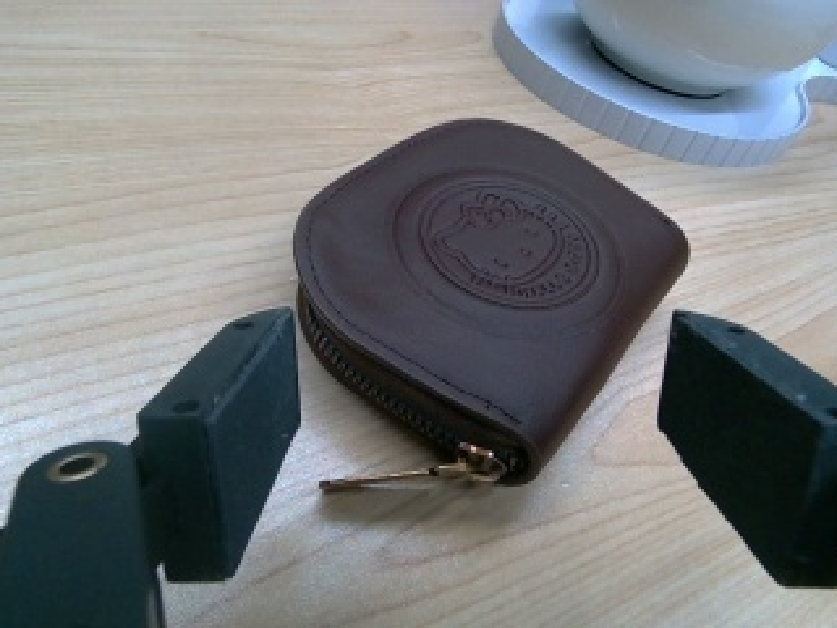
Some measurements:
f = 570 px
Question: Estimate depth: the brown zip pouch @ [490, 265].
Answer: 14.6 cm

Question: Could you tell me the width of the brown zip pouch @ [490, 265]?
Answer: 8.5 cm

